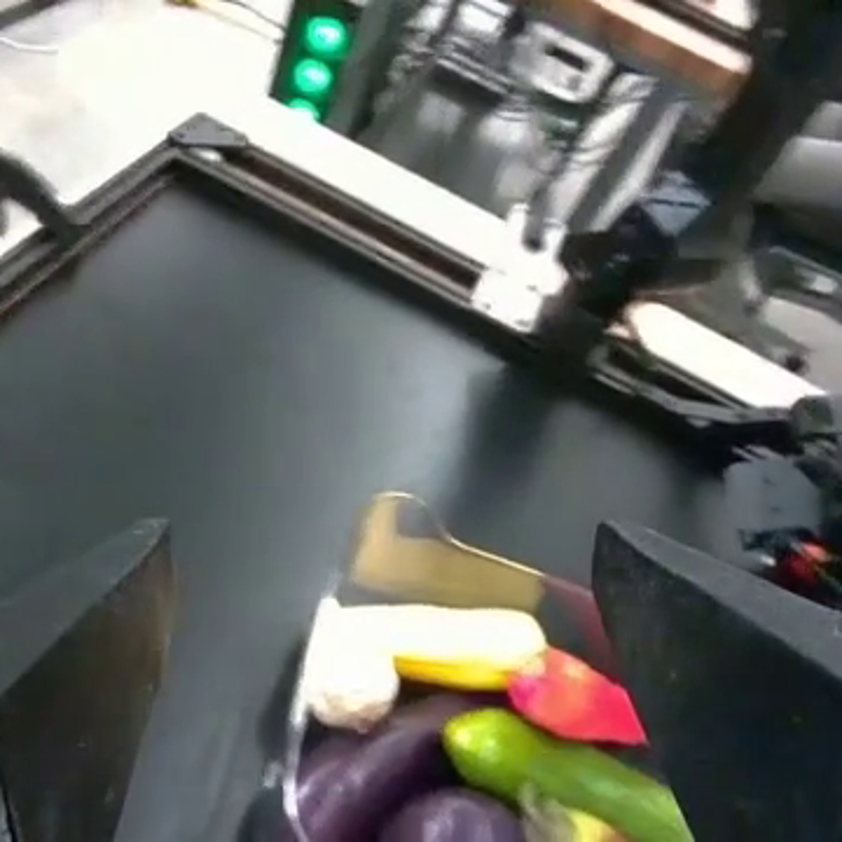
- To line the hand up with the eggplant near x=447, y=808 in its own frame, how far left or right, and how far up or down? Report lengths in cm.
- 4 centimeters to the right, 21 centimeters down.
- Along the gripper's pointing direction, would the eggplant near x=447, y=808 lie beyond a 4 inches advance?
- Yes.
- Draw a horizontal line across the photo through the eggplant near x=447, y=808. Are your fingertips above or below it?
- Above.
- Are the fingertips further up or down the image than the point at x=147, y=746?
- Up.
